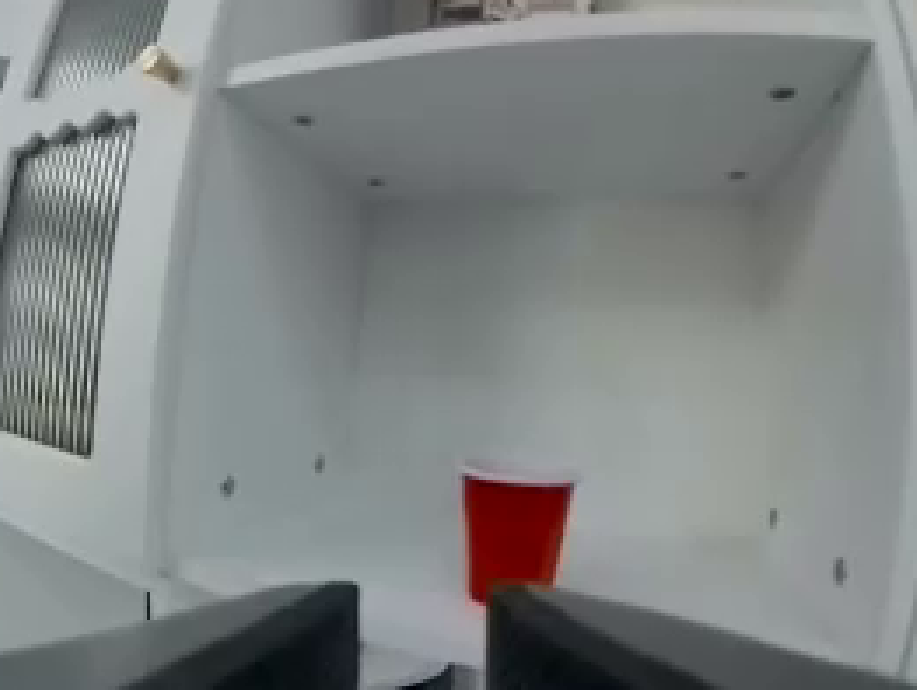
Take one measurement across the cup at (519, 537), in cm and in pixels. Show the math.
Real size ≈ 5.3 cm
Endpoints: (467, 537), (565, 537)
Apparent size = 565 - 467 = 98 px
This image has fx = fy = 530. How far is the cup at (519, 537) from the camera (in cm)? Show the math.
Distance = focal length * real size / apparent size = 530 * 5.3 / 98 = 28.7 cm
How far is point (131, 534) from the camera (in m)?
0.288
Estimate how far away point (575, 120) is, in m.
0.339
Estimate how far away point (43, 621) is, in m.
0.435
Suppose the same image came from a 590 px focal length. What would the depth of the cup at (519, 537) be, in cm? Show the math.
Distance = focal length * real size / apparent size = 590 * 5.3 / 98 = 31.9 cm
